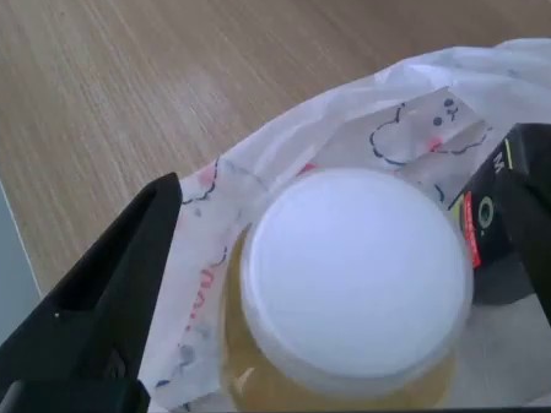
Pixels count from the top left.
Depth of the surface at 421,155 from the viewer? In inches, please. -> Around 8.6 inches
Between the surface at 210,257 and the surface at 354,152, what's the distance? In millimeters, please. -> Around 97 millimeters
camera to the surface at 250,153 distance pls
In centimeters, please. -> Around 23.3 centimeters
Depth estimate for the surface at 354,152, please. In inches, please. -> Around 8.7 inches
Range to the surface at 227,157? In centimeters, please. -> Around 23.3 centimeters
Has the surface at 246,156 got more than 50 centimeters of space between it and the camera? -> No
